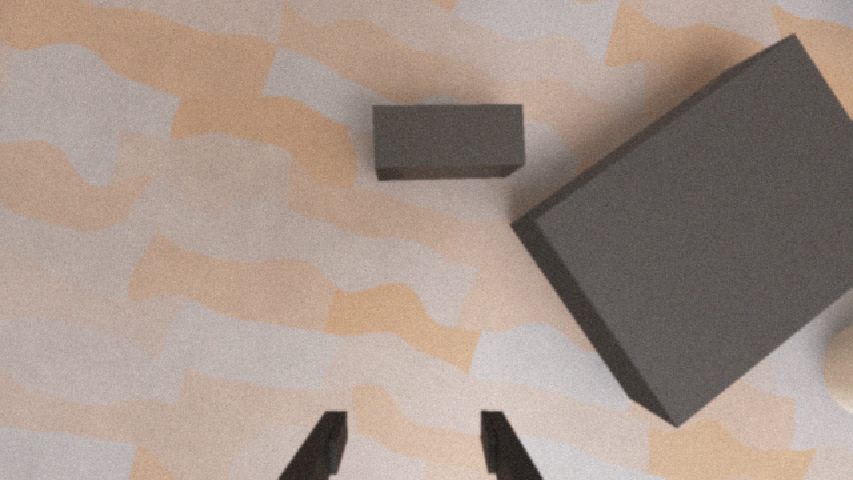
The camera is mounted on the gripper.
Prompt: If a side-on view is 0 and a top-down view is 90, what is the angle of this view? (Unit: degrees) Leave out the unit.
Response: 85

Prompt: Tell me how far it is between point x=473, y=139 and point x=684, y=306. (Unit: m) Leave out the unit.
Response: 0.149

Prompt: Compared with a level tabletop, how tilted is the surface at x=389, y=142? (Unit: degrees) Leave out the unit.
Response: 0

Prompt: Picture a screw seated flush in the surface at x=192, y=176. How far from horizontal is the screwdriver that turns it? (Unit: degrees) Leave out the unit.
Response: 90

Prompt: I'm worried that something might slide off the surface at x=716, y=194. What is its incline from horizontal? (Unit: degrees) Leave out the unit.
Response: 0

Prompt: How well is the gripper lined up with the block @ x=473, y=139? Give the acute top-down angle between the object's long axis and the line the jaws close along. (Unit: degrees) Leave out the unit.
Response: 2

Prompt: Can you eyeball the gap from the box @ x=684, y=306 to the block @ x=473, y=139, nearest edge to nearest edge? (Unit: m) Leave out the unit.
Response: 0.027

